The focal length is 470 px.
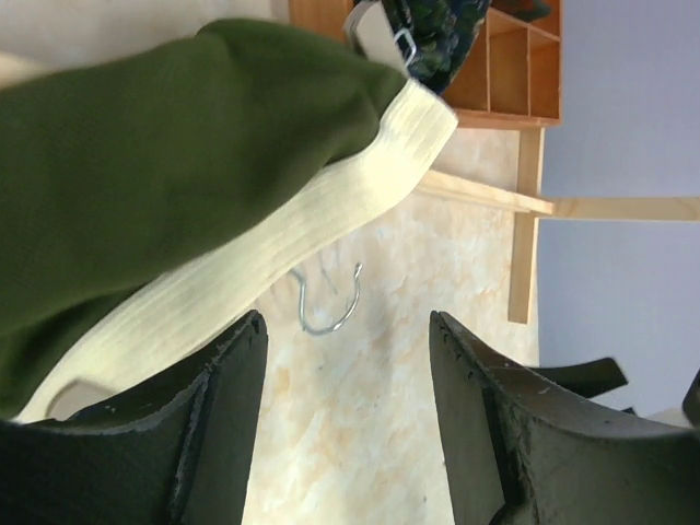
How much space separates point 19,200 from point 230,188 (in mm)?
76

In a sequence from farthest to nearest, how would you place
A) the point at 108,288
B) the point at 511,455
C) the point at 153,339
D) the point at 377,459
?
1. the point at 377,459
2. the point at 153,339
3. the point at 108,288
4. the point at 511,455

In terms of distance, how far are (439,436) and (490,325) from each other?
141mm

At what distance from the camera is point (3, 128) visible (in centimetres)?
16.4

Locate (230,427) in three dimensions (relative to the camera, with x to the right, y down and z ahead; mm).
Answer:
(-26, 35, 101)

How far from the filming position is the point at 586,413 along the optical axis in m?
0.073

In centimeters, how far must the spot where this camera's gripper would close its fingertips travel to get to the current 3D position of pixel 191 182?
9.7

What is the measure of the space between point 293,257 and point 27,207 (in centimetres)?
11.5

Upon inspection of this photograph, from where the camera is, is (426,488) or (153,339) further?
(426,488)

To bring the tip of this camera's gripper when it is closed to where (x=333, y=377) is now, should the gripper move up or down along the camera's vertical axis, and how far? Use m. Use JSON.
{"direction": "down", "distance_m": 0.067}

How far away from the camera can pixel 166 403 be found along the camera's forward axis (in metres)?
0.078

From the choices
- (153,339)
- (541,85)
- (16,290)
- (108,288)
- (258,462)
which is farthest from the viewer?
(541,85)

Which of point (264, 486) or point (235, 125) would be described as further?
point (264, 486)

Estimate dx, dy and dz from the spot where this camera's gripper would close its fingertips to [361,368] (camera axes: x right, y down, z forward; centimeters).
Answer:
(1.0, 6.4, 22.6)

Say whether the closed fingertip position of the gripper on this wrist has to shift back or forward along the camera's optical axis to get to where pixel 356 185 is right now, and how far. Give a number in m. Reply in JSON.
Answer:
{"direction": "forward", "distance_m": 0.082}

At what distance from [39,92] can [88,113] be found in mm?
18

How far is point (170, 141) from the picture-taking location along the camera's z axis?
18.9 cm

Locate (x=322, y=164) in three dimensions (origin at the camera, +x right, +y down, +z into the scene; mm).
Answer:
(-13, -44, 212)

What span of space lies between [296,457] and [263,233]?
0.599ft

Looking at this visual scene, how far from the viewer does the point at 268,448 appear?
12.30 inches

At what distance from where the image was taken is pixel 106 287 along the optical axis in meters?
0.191

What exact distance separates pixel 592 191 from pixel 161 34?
1.855ft

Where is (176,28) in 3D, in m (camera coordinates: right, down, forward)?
(-0.092, -0.123, 0.247)

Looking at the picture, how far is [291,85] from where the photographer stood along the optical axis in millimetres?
209

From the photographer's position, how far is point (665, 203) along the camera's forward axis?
462 millimetres

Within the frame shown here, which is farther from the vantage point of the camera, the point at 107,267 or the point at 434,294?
the point at 434,294

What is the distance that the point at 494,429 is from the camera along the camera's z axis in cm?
8.4
